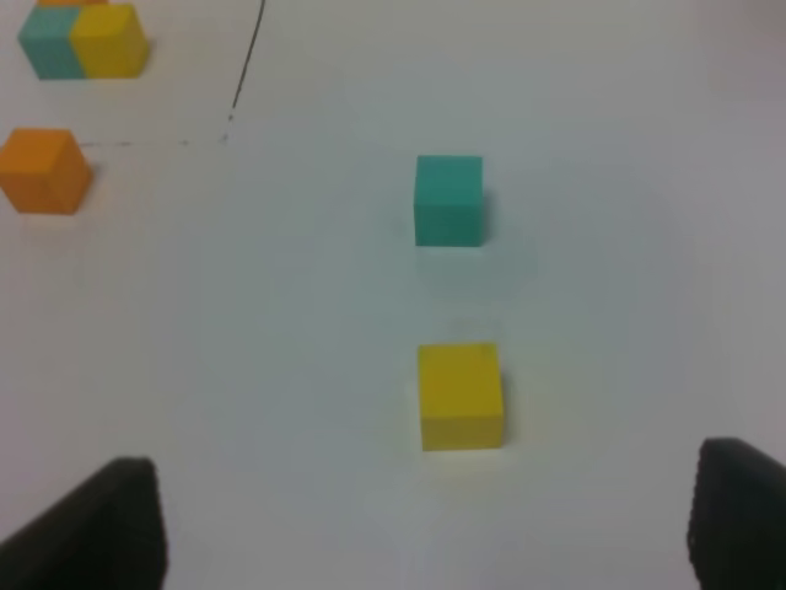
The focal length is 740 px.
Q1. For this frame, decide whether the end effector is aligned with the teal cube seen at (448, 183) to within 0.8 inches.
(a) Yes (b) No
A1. (b) No

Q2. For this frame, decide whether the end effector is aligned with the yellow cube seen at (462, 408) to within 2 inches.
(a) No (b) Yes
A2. (a) No

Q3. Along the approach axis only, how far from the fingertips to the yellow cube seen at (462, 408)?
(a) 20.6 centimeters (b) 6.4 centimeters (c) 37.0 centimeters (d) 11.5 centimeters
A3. (a) 20.6 centimeters

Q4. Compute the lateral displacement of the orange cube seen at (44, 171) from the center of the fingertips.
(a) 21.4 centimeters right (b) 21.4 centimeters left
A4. (b) 21.4 centimeters left

